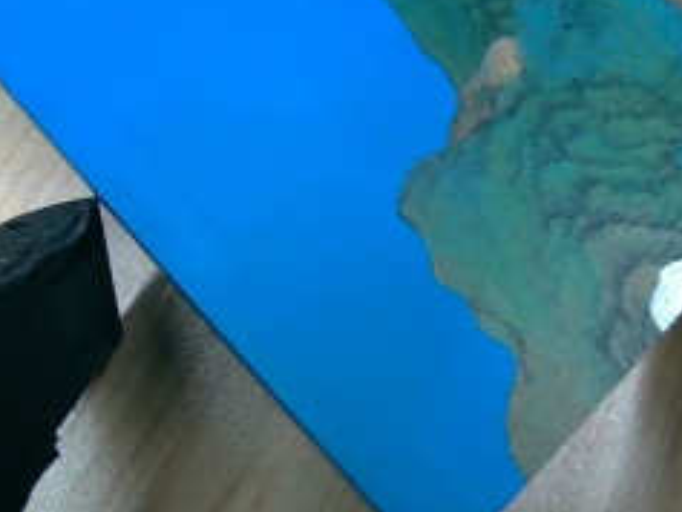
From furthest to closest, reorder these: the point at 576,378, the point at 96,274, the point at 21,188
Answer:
the point at 21,188 → the point at 96,274 → the point at 576,378

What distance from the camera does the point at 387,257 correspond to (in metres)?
0.067

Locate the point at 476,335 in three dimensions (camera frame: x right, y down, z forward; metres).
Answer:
(0.014, 0.008, 0.064)

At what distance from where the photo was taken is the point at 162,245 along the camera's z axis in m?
0.070

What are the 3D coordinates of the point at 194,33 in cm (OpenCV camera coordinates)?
(-1.8, -2.7, 7.6)

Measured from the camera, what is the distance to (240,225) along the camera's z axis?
0.229 ft

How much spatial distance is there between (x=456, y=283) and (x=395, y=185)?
1.3 centimetres

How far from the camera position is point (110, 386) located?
0.313 ft

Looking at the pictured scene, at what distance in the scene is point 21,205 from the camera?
0.350ft

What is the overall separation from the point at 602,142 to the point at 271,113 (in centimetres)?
3.8

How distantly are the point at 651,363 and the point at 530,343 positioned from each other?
4.1 cm

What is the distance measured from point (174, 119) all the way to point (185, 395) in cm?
4.2

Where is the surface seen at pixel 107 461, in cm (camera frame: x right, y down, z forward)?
(-3.3, 2.9, 9.2)

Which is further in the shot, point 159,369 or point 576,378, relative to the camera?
point 159,369

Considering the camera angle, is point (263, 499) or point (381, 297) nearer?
point (381, 297)

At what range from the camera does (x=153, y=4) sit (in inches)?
3.06

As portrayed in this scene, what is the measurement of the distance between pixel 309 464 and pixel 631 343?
0.161 ft

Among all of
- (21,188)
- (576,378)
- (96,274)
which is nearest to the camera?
(576,378)

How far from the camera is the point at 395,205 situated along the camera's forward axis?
0.069 metres

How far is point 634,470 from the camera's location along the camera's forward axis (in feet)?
0.285

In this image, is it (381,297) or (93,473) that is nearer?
(381,297)

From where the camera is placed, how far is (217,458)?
0.299 feet
